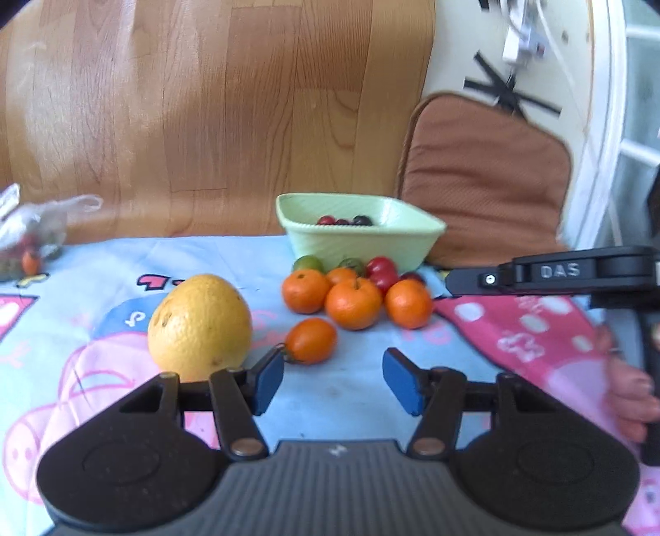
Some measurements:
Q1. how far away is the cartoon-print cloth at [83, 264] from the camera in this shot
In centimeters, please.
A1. Approx. 27.3 centimeters

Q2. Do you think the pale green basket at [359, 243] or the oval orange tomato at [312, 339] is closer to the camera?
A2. The oval orange tomato

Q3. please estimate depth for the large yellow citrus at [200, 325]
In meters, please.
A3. Approx. 0.148 meters

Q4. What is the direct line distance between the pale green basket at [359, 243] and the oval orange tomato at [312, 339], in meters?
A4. Approx. 0.124 meters

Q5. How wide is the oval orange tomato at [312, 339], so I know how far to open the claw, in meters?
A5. Approx. 0.034 meters

